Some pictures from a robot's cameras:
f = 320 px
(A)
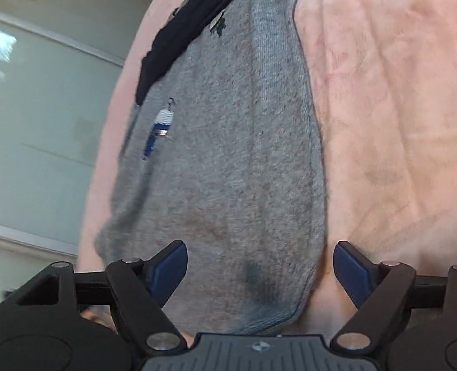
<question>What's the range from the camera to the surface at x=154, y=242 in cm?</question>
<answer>Approx. 28.6 cm.</answer>
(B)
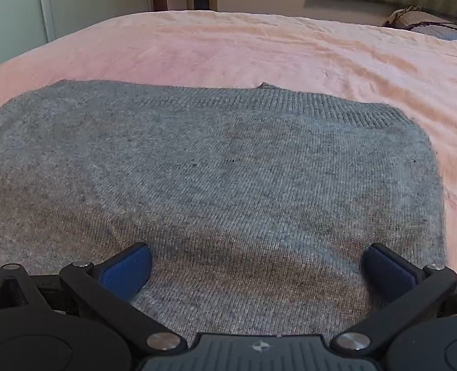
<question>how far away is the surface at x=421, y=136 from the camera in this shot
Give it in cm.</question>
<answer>Approx. 18.8 cm.</answer>
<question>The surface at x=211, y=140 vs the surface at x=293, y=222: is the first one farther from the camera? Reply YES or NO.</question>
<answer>YES.</answer>
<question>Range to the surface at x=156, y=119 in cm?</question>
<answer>Approx. 21.8 cm.</answer>
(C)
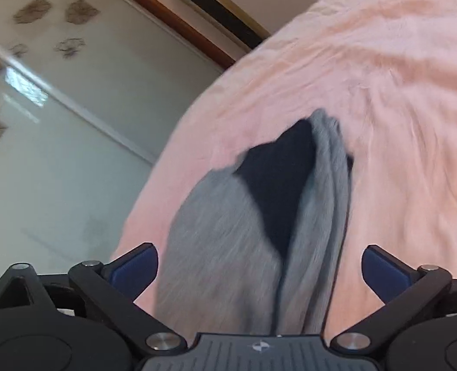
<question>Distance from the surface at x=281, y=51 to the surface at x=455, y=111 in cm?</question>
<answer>Approx. 40.2 cm.</answer>
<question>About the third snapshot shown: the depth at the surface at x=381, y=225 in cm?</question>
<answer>Approx. 18.8 cm.</answer>
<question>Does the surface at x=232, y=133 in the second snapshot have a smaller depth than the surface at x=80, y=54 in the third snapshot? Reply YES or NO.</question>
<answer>YES.</answer>
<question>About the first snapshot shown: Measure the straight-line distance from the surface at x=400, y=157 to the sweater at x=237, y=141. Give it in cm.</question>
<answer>Approx. 13.1 cm.</answer>
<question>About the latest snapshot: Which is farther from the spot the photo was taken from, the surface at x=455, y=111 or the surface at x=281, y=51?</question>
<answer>The surface at x=281, y=51.</answer>
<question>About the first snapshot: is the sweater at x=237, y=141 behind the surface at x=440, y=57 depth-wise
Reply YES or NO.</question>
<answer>YES.</answer>
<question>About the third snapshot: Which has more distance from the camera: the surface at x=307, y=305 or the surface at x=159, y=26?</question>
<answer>The surface at x=159, y=26.</answer>
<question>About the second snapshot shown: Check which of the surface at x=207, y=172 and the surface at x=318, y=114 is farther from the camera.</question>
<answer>The surface at x=318, y=114.</answer>
